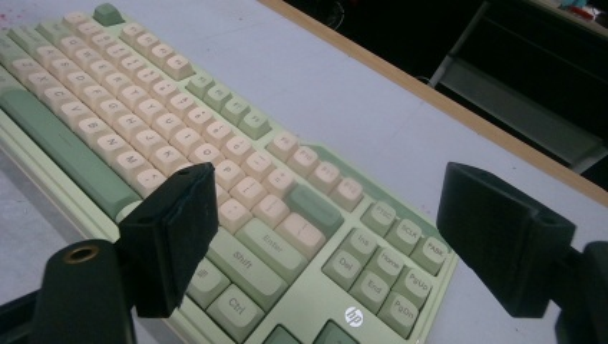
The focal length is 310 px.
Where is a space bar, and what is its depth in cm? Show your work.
Position in the image: (72, 155)
Edges: (55, 162), (78, 139)
Span in pixels = sqrt((78 - 55)**2 + (162 - 139)**2) = 33 px
True span ~ 1.8 cm
Depth = focal length * true span / span in pixels = 310 * 1.8 / 33 = 16.9 cm
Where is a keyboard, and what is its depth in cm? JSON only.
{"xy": [327, 264], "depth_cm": 17.7}
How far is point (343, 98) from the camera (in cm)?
35.7
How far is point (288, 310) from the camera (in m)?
0.16
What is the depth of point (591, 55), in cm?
117.5
